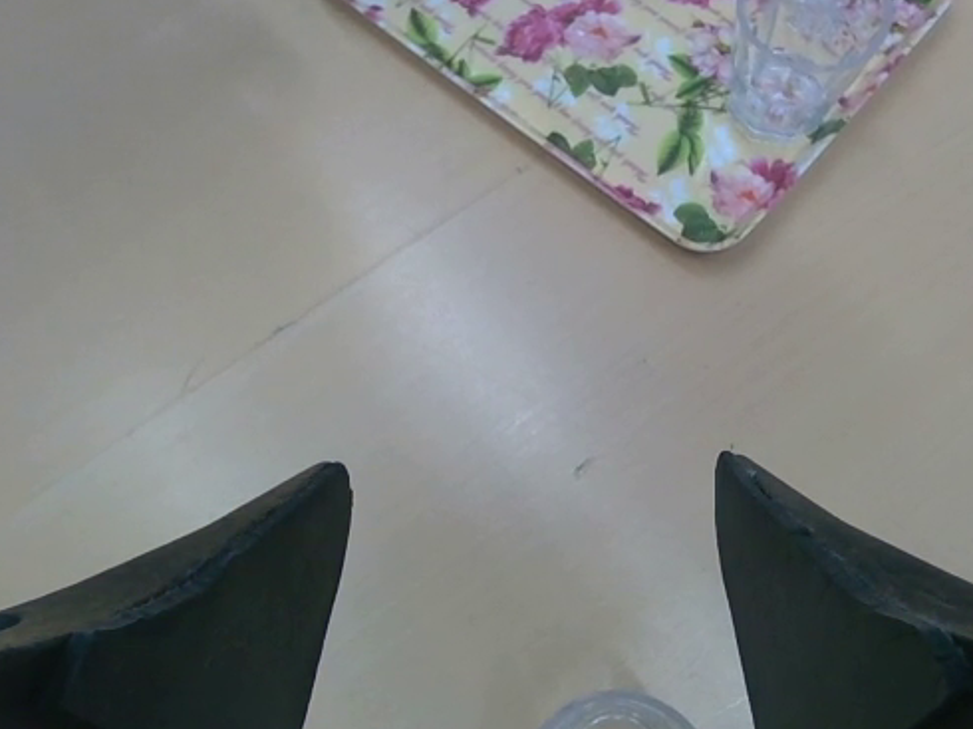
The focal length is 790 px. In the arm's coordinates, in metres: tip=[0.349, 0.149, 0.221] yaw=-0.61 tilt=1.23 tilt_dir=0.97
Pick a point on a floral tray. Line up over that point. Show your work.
Floral tray: at (604, 62)
Spot straight below the gripper: (561, 581)
Gap right in the image ≈ 0.026 m
Gap up in the image ≈ 0.256 m
Image right, in the arm's axes = (cos(yaw), sin(yaw)) = (cos(-0.61), sin(-0.61)) = (0.820, -0.573)
Image up, in the arm's axes = (-sin(yaw), cos(yaw)) = (0.573, 0.820)
Move = gap right × image right + gap up × image up = 0.026 × (0.820, -0.573) + 0.256 × (0.573, 0.820) = (0.168, 0.195) m
Target = tip + move = (0.349, 0.149) + (0.168, 0.195) = (0.517, 0.344) m
Distance to move = √(0.168² + 0.195²) = 0.257 m
Already lined up (within 0.02 m)? 0.257 ≥ 0.02, so no
